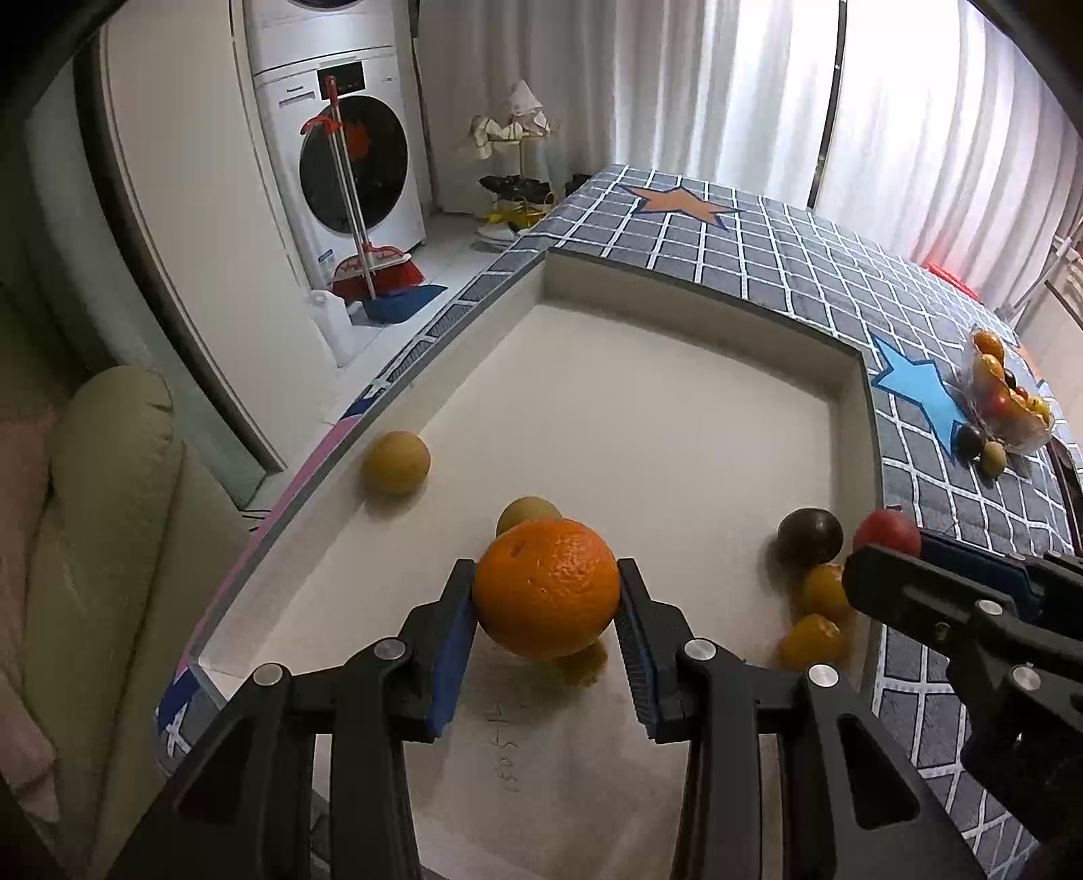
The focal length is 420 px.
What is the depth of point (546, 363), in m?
0.223
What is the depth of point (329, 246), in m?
1.038
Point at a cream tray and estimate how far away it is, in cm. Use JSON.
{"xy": [676, 406], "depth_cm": 20.4}
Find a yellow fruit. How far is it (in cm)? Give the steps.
Location: (394, 462)
Edges: (382, 493), (412, 433)
Size in the image = √((412 - 382)² + (493 - 433)²) = 67 px
True size ≈ 2.7 cm
Depth = focal length × true size / size in the image = 420 × 2.7 / 67 = 16.9 cm
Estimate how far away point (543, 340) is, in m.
0.235
